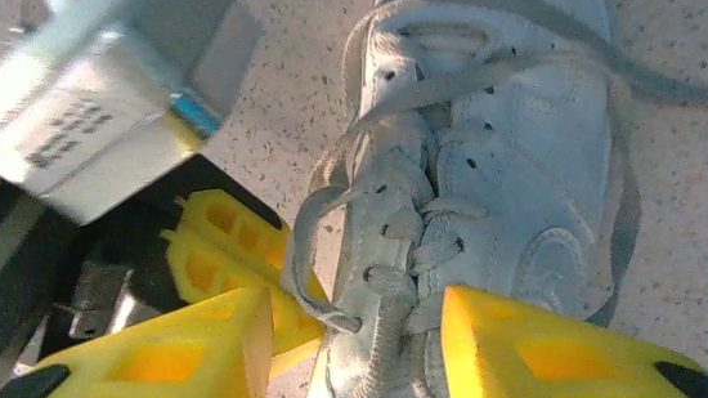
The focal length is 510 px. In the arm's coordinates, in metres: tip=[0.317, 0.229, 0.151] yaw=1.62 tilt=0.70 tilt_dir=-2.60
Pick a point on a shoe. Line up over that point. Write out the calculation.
Shoe: at (478, 171)
Spot straight below the gripper: (416, 278)
Offset right in the picture ≈ 0.013 m
Offset up in the picture ≈ 0.028 m
Picture right, in the arm's axes = (cos(yaw), sin(yaw)) = (cos(1.62), sin(1.62)) = (-0.049, 0.999)
Picture up, in the arm's axes = (-sin(yaw), cos(yaw)) = (-0.999, -0.049)
Move = offset right × picture right + offset up × picture up = 0.013 × (-0.049, 0.999) + 0.028 × (-0.999, -0.049) = (-0.029, 0.012) m
New position = tip + move = (0.317, 0.229) + (-0.029, 0.012) = (0.288, 0.241) m
Length of the move = √((-0.029)² + 0.012²) = 0.031 m
Lined up before the move (within 0.02 m)? 0.031 ≥ 0.02, so no
